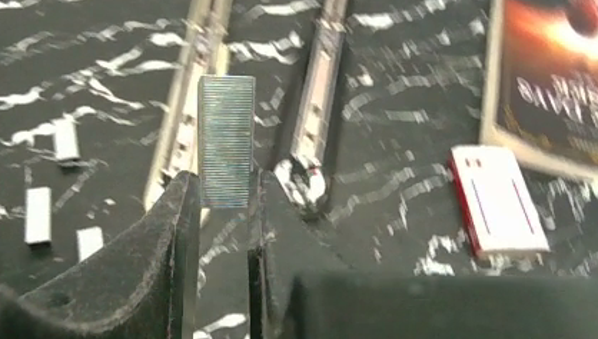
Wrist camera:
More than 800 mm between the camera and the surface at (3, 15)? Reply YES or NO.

NO

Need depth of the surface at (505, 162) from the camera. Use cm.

38.9

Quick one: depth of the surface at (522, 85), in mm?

423

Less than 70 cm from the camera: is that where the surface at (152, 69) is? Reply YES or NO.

YES

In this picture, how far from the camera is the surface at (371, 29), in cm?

47.3

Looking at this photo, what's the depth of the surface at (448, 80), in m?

0.445

